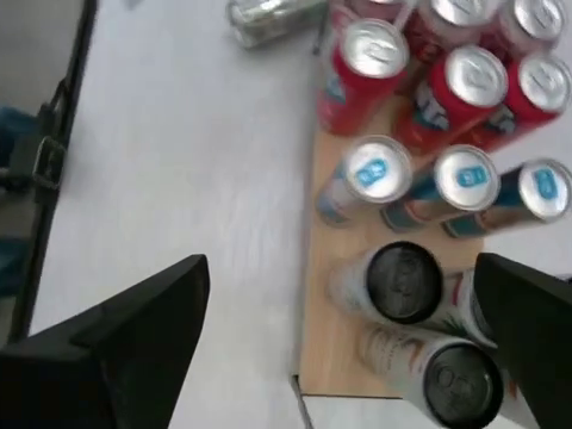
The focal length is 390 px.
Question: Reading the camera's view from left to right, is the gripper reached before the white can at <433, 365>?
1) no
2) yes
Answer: 2)

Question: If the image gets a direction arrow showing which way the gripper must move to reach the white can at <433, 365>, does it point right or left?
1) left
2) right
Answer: 2)

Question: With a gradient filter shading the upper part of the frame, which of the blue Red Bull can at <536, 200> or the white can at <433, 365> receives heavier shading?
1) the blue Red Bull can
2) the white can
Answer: 1)

